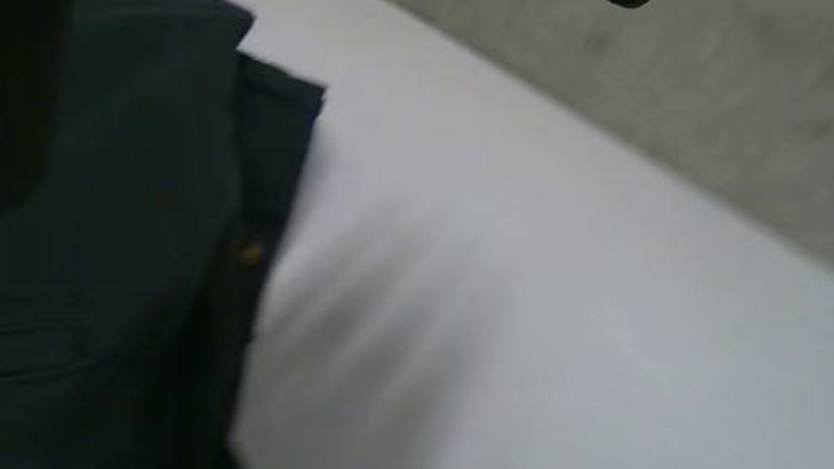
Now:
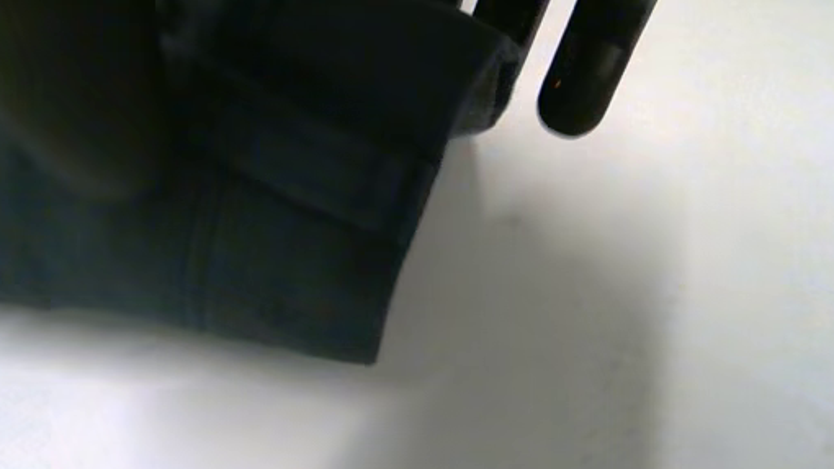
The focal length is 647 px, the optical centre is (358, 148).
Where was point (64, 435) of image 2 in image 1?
out of view
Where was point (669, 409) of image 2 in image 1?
out of view
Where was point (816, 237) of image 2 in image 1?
out of view
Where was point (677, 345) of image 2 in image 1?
out of view
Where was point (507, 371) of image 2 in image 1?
out of view
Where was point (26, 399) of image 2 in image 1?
out of view
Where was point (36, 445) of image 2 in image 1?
out of view
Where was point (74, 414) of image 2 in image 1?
out of view
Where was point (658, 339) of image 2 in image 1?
out of view
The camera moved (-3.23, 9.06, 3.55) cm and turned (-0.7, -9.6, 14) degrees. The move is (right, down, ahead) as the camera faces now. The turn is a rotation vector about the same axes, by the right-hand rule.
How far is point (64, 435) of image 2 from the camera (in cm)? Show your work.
Match in image 1: out of view, so can't triangulate
Depth ~ 13.4 cm
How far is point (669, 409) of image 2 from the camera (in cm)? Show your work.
Match in image 1: out of view, so can't triangulate
Depth ~ 14.8 cm
